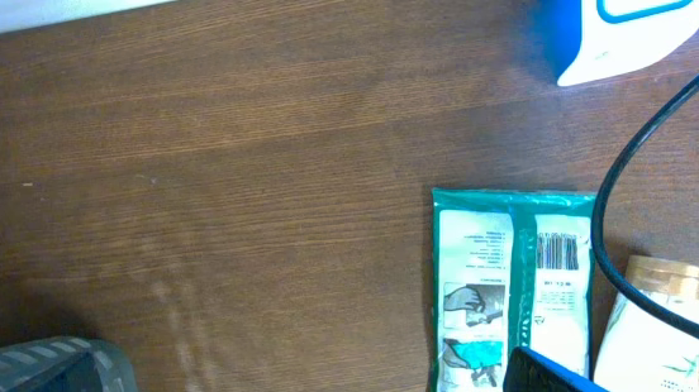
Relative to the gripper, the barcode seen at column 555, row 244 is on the right.
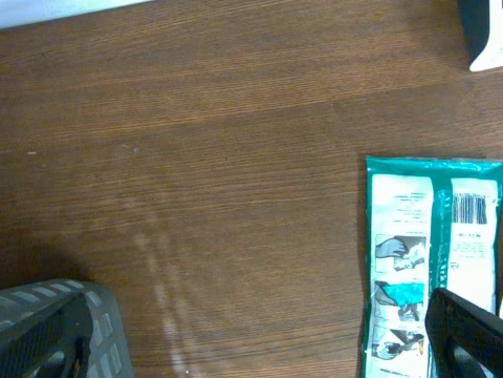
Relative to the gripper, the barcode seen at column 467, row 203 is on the right.
